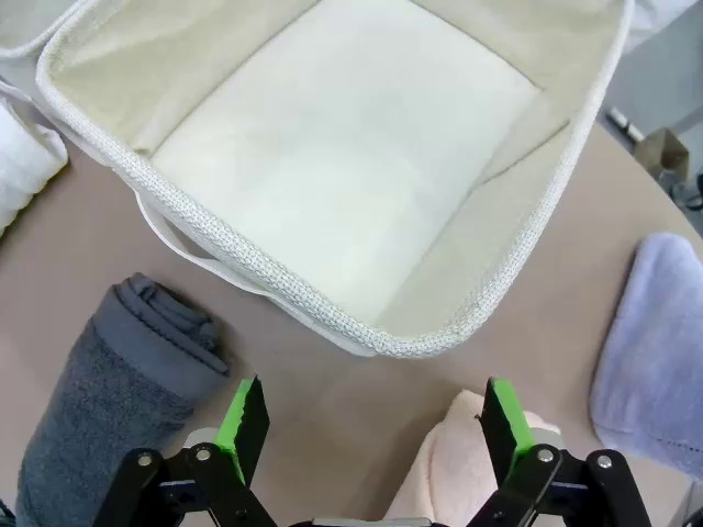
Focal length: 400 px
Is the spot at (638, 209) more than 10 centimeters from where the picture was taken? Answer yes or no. Yes
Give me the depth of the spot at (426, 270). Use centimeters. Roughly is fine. 22 centimeters
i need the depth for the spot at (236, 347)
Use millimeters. 243 millimeters
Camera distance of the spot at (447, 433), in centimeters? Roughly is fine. 21 centimeters
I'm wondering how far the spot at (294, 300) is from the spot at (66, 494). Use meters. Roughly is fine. 0.18 meters
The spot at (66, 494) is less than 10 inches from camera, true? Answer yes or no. Yes
